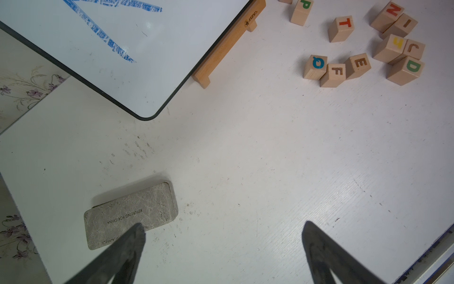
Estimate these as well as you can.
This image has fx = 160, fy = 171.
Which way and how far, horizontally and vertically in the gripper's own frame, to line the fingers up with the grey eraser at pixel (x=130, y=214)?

Left 166 millimeters; down 148 millimeters

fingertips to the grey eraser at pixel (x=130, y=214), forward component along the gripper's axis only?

About 133 millimeters

